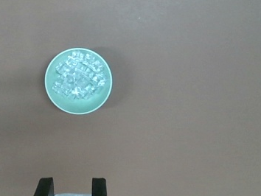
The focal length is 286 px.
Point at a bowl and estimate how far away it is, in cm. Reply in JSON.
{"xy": [78, 81], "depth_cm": 59.5}
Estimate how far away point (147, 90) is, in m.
0.623
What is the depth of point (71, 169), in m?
0.662
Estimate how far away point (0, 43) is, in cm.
61.1
